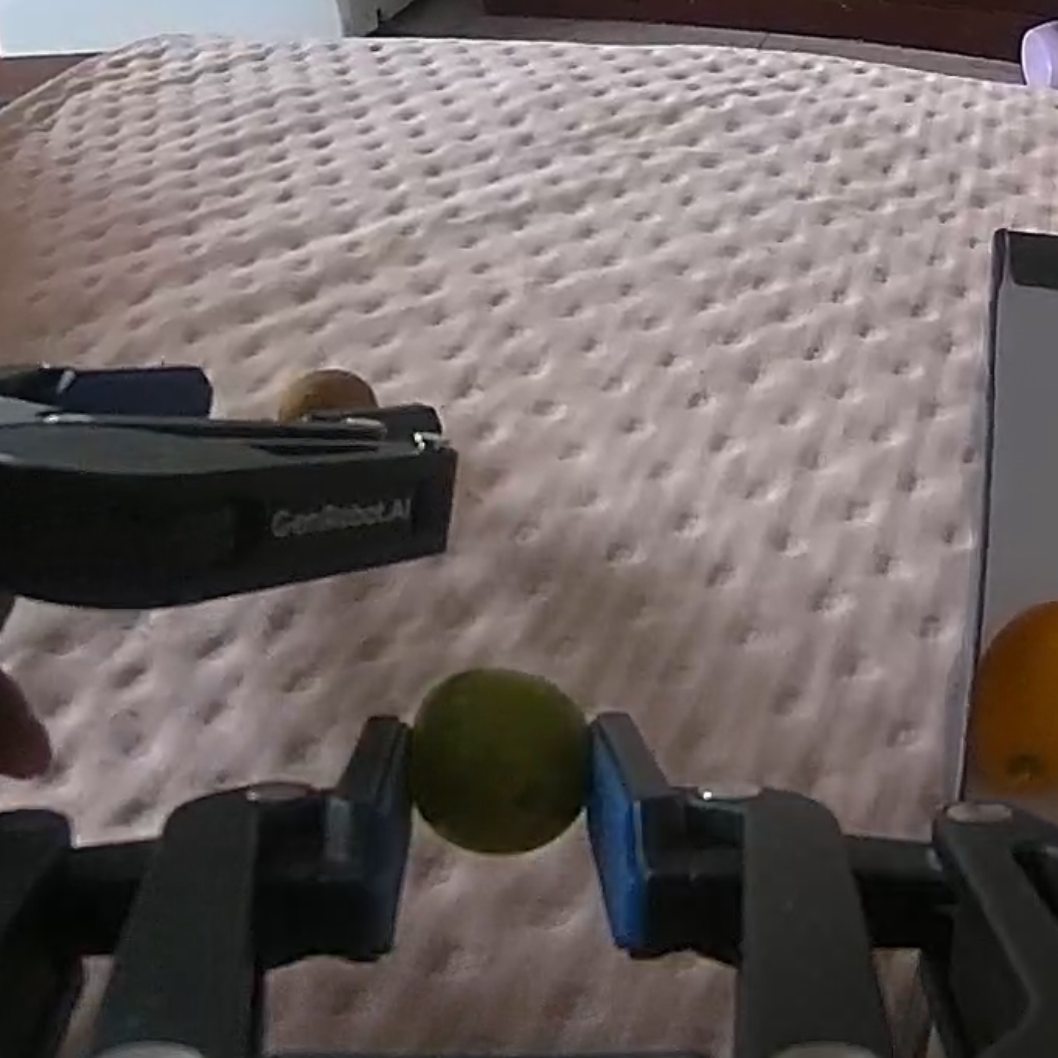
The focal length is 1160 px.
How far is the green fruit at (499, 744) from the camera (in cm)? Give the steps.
True size ≈ 2.2 cm
Endpoints: (499, 670), (499, 853)
Apparent size = 853 - 670 = 183 px
Depth = focal length * true size / apparent size = 1160 * 2.2 / 183 = 13.9 cm
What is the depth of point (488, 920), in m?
0.200
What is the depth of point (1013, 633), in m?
0.196
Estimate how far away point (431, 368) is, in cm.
33.3
